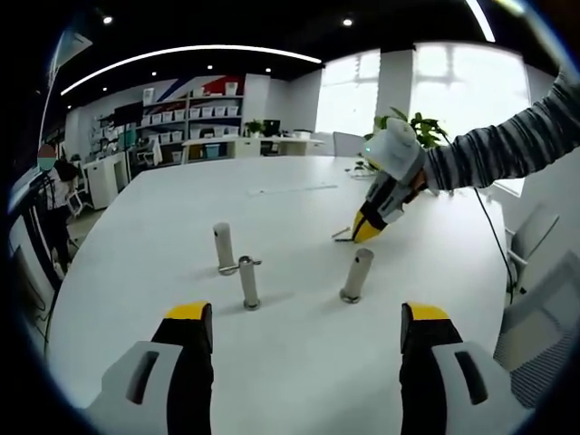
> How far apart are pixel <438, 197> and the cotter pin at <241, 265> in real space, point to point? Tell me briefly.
approx 0.89 meters
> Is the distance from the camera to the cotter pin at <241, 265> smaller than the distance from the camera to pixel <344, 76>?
yes
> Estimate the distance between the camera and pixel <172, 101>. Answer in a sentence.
It's 3.38 meters away.
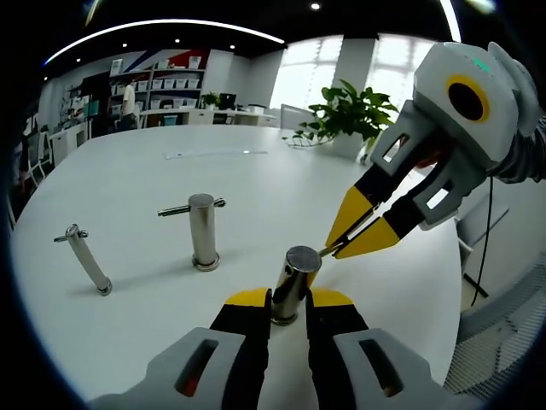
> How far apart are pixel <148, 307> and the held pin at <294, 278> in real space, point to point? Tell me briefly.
approx 0.12 meters
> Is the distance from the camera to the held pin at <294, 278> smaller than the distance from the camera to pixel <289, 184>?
yes
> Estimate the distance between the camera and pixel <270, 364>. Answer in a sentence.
It's 0.09 meters away.
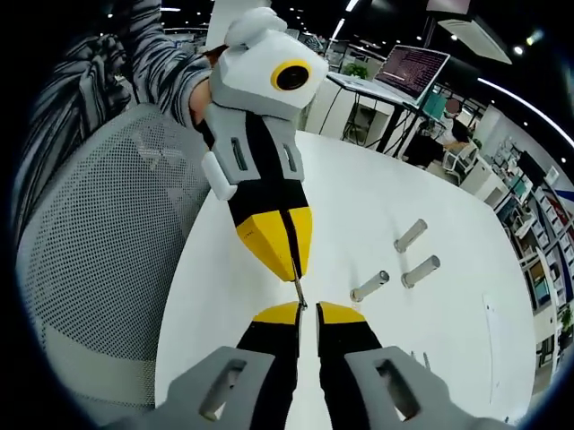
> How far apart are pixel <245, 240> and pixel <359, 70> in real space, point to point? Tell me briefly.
approx 3.33 meters
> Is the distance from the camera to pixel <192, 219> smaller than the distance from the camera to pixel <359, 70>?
yes
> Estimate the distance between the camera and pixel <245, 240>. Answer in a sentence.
It's 0.11 meters away.
